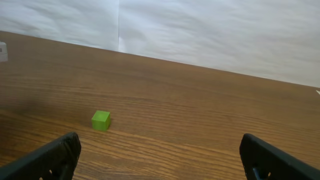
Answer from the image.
Q1. Lateral shift needed to align the end effector with the green cube located at (100, 120) (cm)? Count right as positive.
A1. -11.2

Q2. Compute the distance along the gripper's forward axis from the finger tips to the green cube located at (100, 120). Answer in cm.
A2. 16.6

